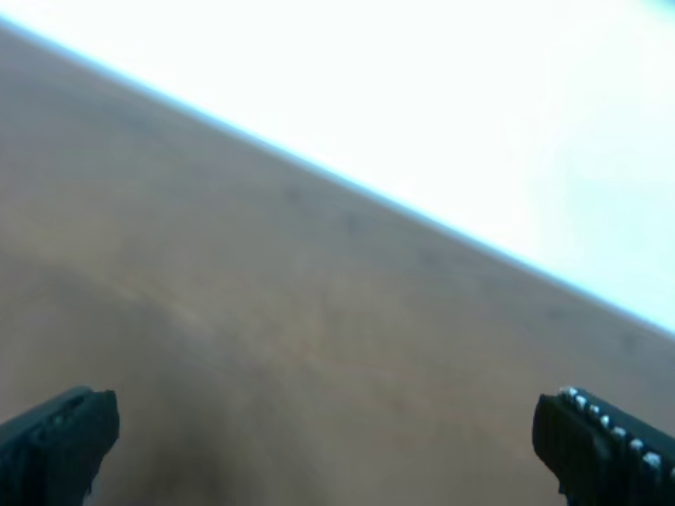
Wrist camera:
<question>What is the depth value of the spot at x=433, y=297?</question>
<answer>Close to 54.4 cm.</answer>
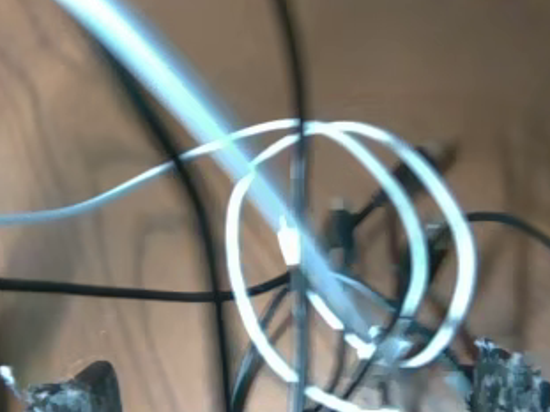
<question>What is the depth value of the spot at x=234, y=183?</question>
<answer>Close to 32.4 cm.</answer>
